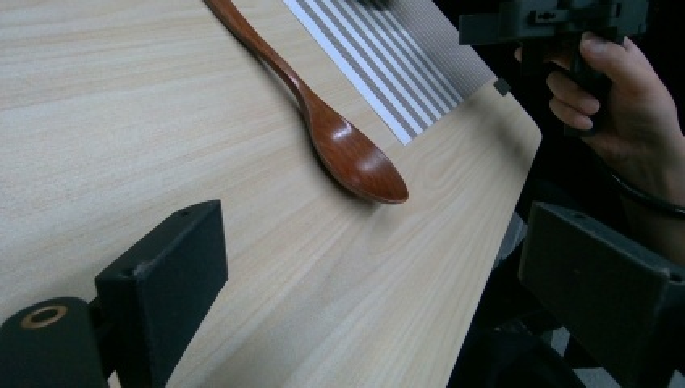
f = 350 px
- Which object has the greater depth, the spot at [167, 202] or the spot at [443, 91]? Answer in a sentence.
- The farther one is the spot at [443, 91].
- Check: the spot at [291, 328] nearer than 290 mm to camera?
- yes
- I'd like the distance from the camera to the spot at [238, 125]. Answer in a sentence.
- That's 166 mm.
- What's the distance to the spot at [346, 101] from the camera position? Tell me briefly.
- Around 230 mm.
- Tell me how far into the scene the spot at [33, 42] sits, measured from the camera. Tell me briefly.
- Depth: 129 mm.
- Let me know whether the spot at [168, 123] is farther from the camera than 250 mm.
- no
